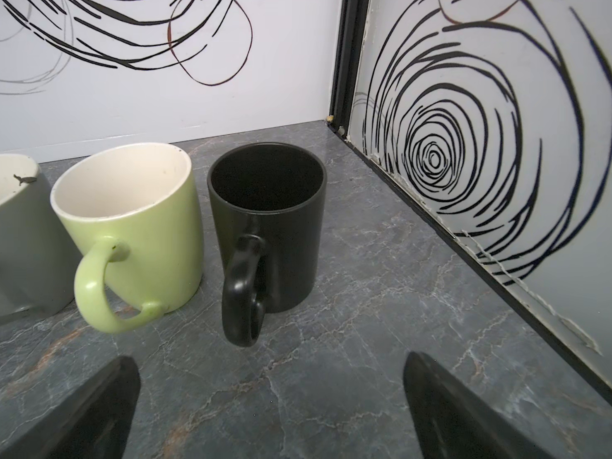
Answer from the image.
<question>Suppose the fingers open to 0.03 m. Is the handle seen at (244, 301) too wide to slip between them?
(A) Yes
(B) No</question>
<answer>B</answer>
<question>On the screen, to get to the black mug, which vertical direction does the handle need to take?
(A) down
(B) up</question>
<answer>B</answer>
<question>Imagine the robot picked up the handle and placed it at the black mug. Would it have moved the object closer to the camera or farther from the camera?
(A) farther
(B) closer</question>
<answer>A</answer>
